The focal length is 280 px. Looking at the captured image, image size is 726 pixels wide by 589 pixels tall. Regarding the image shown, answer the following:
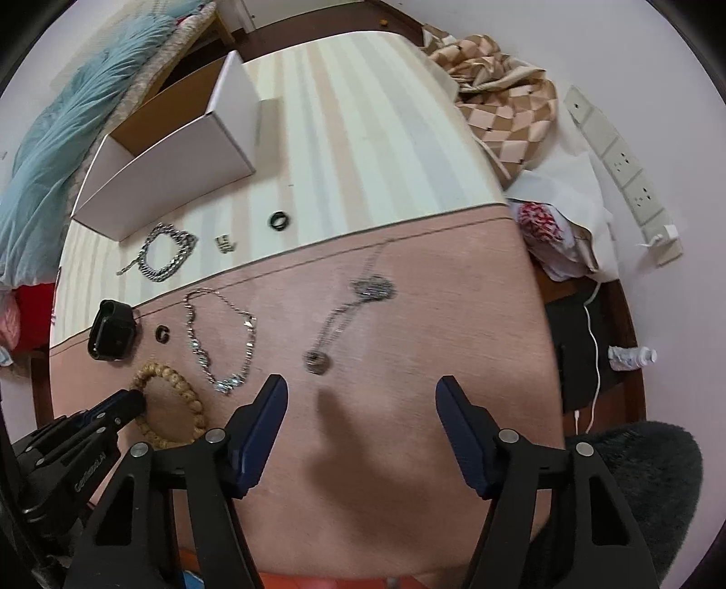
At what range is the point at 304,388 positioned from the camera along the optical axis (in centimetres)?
15.0

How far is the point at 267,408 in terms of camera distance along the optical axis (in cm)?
9.1

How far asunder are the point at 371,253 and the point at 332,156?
0.086m

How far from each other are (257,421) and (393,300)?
0.098 m

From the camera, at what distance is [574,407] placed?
0.463 metres

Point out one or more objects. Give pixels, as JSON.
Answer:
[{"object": "blurred pendant necklace", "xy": [345, 313]}]

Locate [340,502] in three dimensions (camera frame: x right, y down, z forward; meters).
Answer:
(-0.012, 0.112, 0.133)

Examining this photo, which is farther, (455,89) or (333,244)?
(455,89)

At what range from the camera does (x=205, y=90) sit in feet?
0.598

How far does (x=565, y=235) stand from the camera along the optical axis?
408 millimetres

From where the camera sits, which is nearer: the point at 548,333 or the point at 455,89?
the point at 548,333

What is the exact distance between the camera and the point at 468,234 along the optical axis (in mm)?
157

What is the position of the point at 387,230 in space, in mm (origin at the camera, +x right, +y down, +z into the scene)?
(16, -47, 164)

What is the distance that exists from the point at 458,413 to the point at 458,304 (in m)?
0.074

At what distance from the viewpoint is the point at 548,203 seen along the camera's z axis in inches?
16.18

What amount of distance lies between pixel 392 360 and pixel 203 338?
12.5 centimetres

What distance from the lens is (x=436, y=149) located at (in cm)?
17.4

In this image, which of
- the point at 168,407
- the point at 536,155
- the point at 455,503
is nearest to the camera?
the point at 455,503
